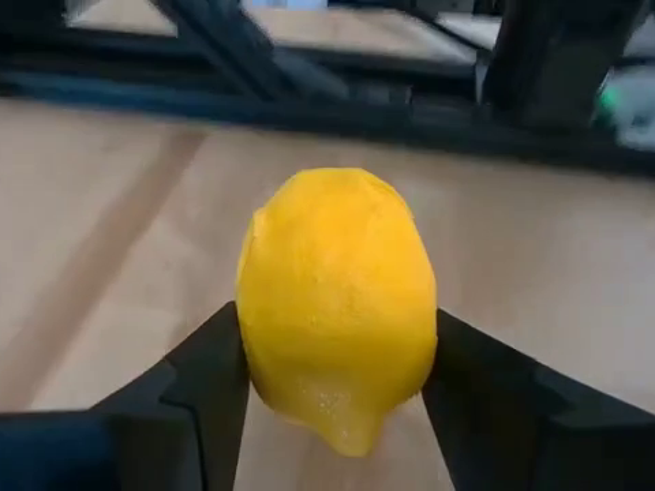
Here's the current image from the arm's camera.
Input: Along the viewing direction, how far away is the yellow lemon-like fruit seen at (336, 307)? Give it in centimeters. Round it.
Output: 8 centimeters
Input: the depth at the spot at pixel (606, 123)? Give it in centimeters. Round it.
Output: 22 centimeters
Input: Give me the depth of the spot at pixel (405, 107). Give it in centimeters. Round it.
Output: 23 centimeters
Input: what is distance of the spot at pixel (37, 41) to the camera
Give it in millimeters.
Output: 276 millimeters
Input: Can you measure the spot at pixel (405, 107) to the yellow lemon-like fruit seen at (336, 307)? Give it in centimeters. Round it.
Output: 18 centimeters
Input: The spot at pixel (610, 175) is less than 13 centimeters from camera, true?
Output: no
